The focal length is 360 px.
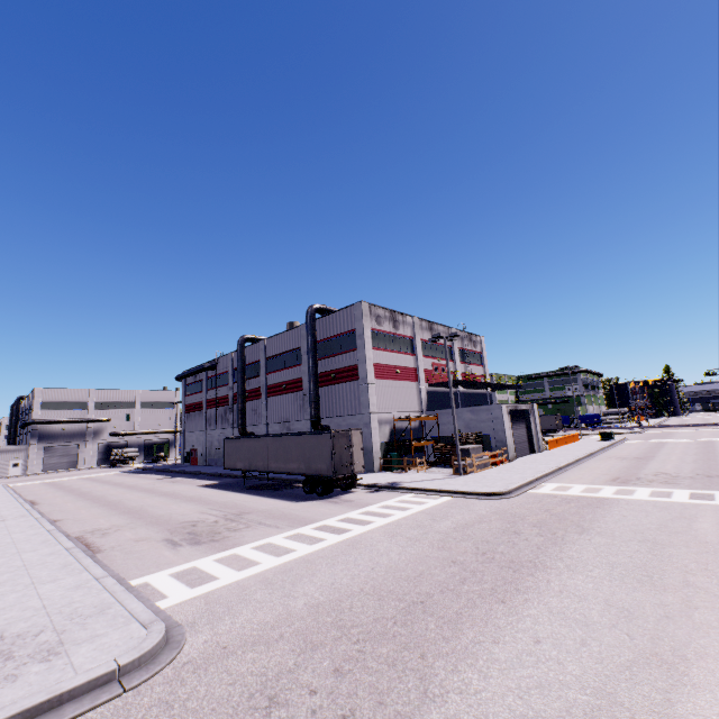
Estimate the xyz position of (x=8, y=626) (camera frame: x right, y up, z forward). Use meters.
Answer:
(-7.87, -5.98, 8.05)

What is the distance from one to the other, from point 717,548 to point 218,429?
162 ft

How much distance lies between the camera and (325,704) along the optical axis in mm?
5438

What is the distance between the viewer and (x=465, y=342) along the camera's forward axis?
46375 millimetres

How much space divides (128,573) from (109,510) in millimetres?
14429

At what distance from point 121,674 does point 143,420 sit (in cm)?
8205

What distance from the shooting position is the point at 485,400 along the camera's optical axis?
47625mm

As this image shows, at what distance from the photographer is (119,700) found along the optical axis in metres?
5.85

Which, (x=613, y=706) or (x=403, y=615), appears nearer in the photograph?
(x=613, y=706)

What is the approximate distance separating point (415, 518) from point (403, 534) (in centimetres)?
227

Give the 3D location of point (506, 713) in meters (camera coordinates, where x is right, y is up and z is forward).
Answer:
(2.05, -4.96, 5.03)

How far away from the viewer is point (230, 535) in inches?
595

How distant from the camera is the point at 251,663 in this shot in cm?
655

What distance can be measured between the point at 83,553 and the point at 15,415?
92.2 meters

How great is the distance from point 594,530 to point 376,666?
9957 mm

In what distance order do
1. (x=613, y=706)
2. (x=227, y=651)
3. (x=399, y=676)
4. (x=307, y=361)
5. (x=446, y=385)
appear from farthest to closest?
(x=446, y=385) → (x=307, y=361) → (x=227, y=651) → (x=399, y=676) → (x=613, y=706)

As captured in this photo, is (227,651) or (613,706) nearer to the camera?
(613,706)

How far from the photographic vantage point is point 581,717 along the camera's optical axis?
4.89 meters

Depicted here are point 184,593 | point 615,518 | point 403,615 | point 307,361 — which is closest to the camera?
point 403,615

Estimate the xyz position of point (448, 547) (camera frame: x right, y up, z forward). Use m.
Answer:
(2.92, -6.16, 11.77)

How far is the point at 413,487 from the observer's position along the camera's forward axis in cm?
2177

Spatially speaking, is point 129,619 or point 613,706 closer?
point 613,706

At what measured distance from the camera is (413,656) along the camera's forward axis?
641 centimetres
